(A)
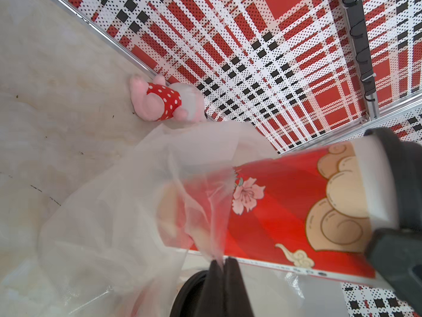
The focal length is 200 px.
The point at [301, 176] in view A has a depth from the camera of 11.5 centimeters.
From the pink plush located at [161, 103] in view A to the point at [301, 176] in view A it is 32.9 centimeters.
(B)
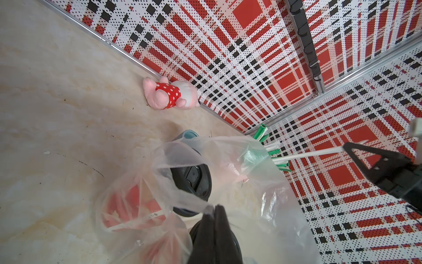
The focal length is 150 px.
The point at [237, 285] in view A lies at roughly 7.6 centimeters from the camera.
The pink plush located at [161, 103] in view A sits 39.0 centimeters from the camera.
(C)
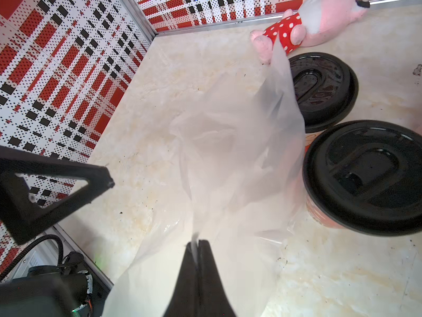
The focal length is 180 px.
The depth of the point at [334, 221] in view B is 59.6 centimeters.
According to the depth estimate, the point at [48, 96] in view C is 48.2 centimeters from the camera.
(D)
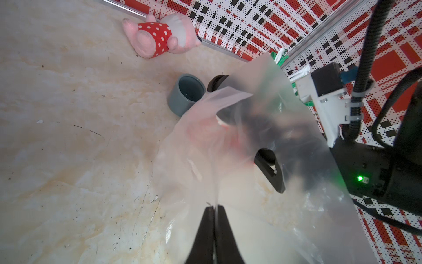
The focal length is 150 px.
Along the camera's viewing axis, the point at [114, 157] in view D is 27.3 centimeters out.
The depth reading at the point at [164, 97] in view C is 53.2 centimeters.
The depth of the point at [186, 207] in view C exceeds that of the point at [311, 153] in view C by 21.2 centimeters.
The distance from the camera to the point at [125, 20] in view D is 33.0 centimeters.
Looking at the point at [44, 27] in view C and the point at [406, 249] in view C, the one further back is the point at [44, 27] in view C.
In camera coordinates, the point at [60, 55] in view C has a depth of 48.5 centimeters.
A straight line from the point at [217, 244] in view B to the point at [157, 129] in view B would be 38.8 centimeters long.
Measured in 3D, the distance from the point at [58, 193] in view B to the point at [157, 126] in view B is 23.6 centimeters.
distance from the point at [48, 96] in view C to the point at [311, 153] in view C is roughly 67.4 centimeters
